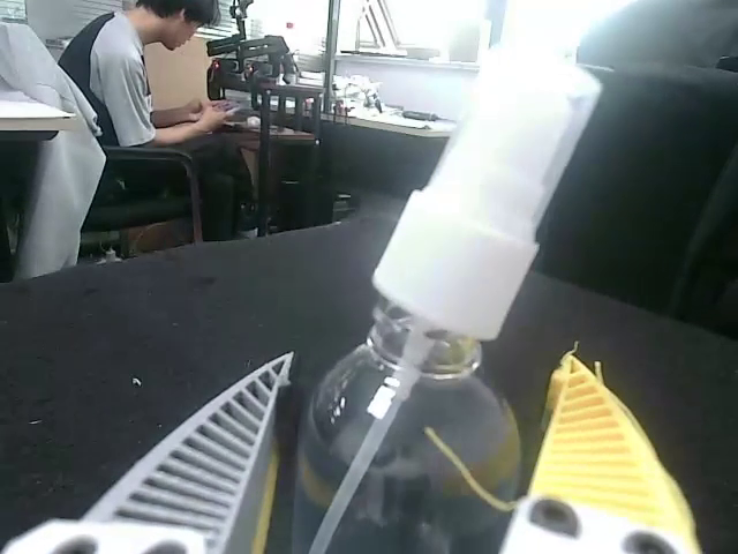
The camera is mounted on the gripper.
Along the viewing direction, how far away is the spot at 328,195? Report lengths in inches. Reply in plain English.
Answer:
The spot at 328,195 appears at a camera distance of 85.6 in.
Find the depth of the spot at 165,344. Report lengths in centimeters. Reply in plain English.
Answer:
In camera coordinates, the spot at 165,344 has a depth of 27.9 cm.
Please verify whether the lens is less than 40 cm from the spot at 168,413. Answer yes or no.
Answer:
Yes
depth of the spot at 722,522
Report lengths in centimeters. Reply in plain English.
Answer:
The distance from the camera to the spot at 722,522 is 20.0 cm.
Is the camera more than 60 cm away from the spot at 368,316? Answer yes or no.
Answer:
No
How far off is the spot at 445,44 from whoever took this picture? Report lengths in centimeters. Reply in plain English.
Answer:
Measured from the camera, the spot at 445,44 is 250.9 cm away.
